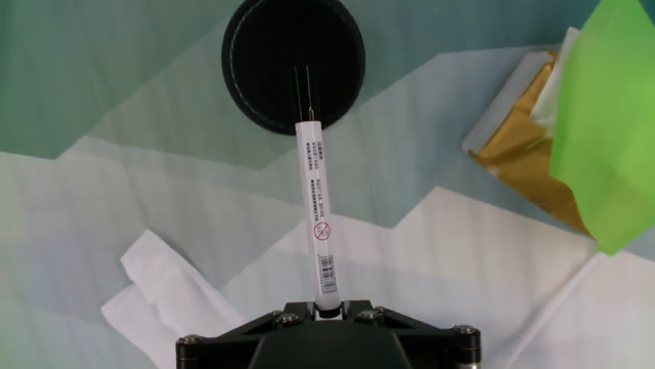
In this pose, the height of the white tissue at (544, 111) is 6.0 cm.
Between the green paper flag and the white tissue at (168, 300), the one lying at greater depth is the white tissue.
